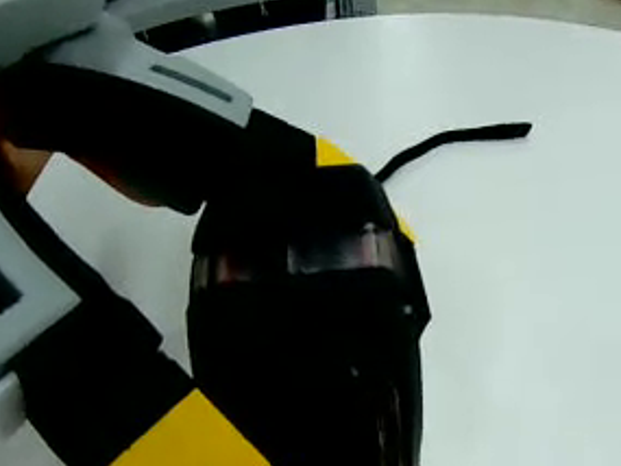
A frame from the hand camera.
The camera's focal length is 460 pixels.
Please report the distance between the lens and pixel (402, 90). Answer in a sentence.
It's roughly 11.7 inches from the lens.
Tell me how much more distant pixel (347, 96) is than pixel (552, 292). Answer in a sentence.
My estimate is 5.2 inches.
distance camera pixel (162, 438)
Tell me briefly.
2.5 inches.
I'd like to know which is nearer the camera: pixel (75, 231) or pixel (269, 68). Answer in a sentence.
It looks like pixel (75, 231) is nearer.
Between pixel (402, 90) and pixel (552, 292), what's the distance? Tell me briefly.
Approximately 7.1 inches.
